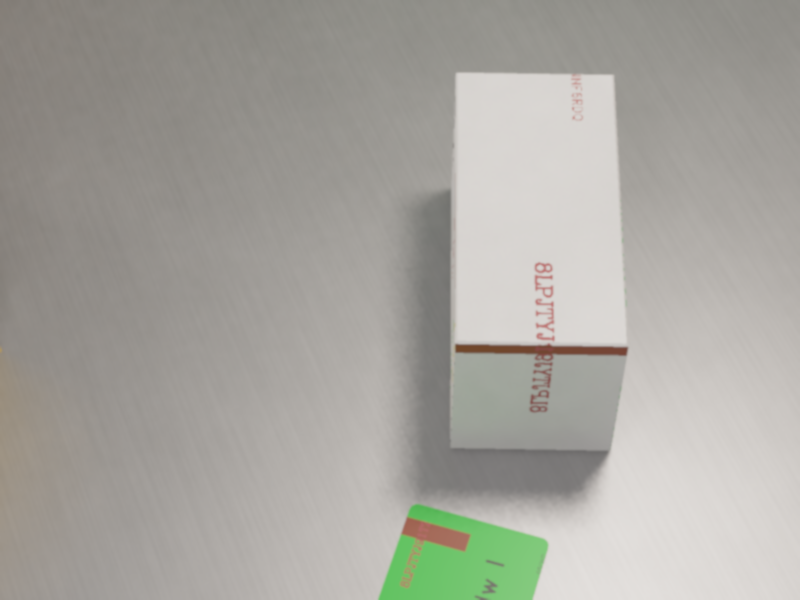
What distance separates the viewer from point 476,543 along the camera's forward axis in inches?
30.11

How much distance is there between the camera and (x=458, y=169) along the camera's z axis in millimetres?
772

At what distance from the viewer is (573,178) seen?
30.32 inches

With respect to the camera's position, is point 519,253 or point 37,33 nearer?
point 519,253

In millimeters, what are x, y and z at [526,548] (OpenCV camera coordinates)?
(47, 92, 764)

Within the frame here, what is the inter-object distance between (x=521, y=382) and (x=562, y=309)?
0.03 metres

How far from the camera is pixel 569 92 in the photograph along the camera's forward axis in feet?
2.61

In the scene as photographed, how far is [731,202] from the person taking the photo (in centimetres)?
85.7

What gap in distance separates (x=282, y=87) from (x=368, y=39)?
0.05 meters

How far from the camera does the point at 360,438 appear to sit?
0.79 m

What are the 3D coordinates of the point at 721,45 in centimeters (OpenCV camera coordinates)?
(14.1, -11.2, 90.6)

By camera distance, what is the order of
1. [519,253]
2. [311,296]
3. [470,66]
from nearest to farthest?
[519,253] → [311,296] → [470,66]

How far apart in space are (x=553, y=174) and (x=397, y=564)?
15.6cm

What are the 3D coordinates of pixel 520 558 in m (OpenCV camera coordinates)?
(0.045, 0.095, 0.761)

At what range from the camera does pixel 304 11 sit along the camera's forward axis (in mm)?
917

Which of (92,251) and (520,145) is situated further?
(92,251)

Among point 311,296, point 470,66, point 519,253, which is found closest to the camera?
point 519,253

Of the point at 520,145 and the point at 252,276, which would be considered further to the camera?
the point at 252,276

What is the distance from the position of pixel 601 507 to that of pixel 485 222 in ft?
0.38

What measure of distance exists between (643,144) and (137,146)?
0.704 ft

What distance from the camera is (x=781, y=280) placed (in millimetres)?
834

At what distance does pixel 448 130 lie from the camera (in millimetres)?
879

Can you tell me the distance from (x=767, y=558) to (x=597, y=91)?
7.43 inches
